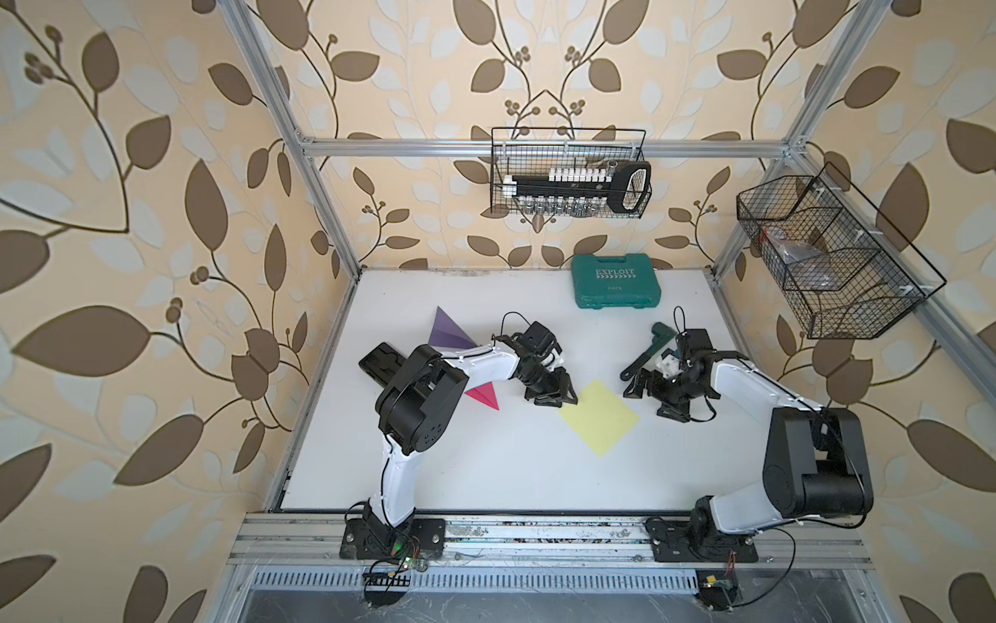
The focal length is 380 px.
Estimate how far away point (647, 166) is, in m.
0.82
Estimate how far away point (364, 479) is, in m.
0.59
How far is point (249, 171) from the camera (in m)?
0.79
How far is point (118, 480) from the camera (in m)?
0.53
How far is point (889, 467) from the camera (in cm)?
69.8
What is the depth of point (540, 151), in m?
0.94
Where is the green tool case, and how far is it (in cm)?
(629, 281), 114.3 cm
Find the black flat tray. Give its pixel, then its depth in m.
(382, 357), 1.008 m
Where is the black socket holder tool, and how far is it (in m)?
(624, 187), 0.861 m
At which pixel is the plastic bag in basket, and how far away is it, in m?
(807, 267), 0.714 m
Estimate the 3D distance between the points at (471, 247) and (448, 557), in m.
0.82
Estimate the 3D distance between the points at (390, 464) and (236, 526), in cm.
46.3
